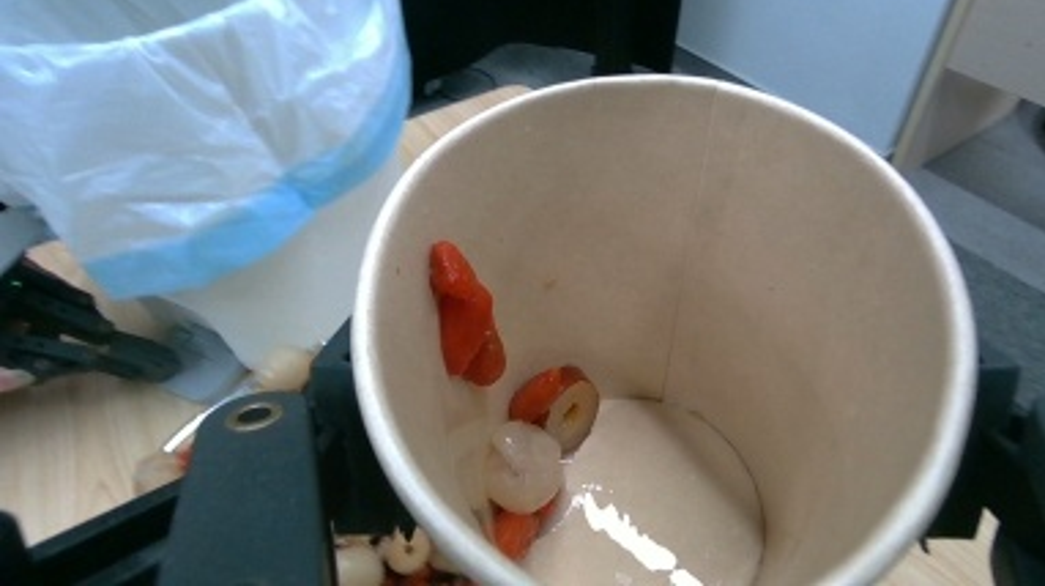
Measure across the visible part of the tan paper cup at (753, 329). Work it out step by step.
Real span ≈ 7.1 cm
Edge pixels: (354, 333), (972, 327)
Span in the image = √((972 − 354)² + (333 − 327)²) = 618 px
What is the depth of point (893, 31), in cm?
134.4
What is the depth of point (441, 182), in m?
0.09
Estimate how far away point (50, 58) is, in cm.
23.5
